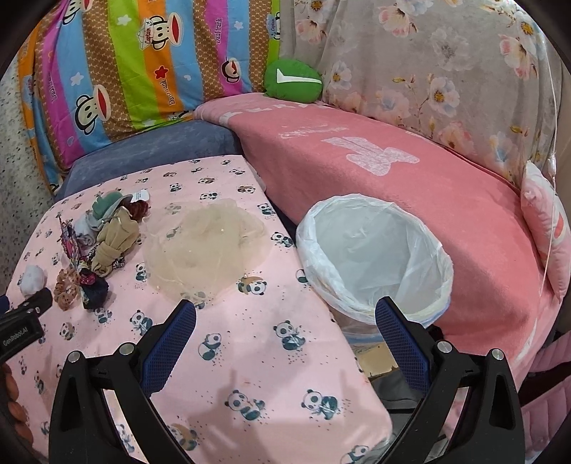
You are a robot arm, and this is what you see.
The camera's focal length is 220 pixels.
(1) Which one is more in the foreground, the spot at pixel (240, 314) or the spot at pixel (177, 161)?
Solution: The spot at pixel (240, 314).
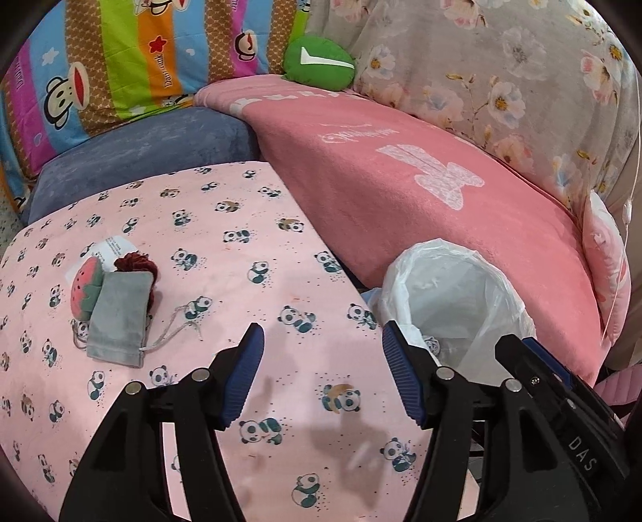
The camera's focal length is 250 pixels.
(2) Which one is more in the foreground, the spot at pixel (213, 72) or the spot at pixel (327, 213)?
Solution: The spot at pixel (327, 213).
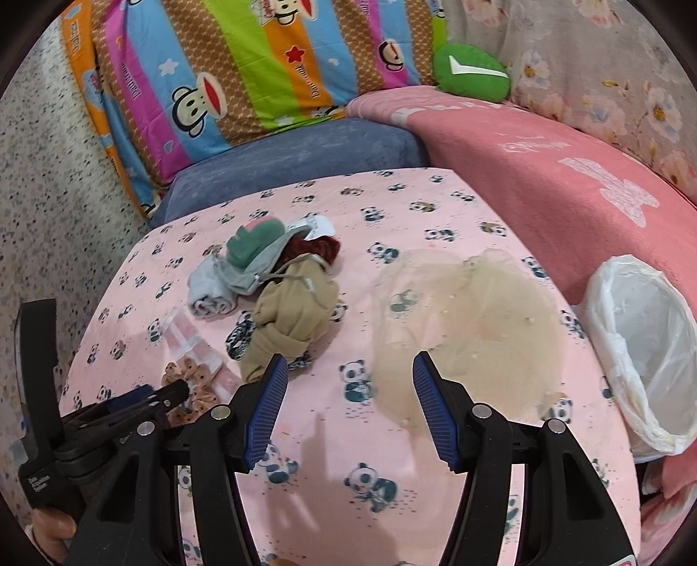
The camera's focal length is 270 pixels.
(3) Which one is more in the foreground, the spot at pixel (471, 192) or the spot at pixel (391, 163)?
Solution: The spot at pixel (471, 192).
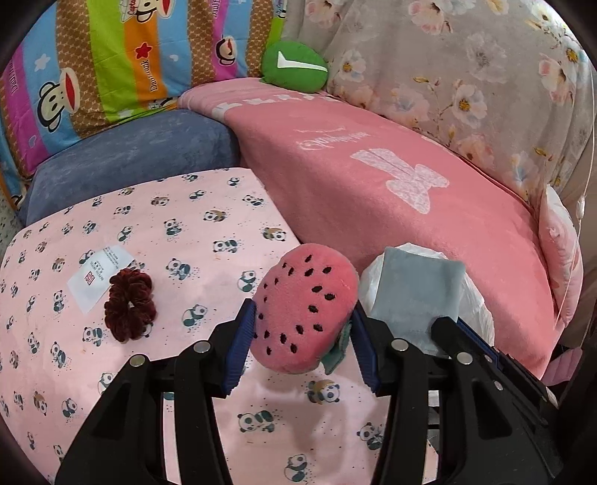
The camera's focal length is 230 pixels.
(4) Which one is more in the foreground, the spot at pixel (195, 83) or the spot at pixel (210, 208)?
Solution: The spot at pixel (210, 208).
